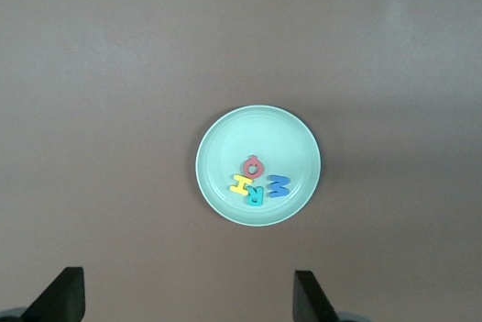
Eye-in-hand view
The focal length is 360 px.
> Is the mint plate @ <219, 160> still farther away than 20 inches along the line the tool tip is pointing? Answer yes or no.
No.
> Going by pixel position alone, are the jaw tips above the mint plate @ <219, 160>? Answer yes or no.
No.
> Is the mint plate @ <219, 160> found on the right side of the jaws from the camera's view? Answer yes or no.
Yes.
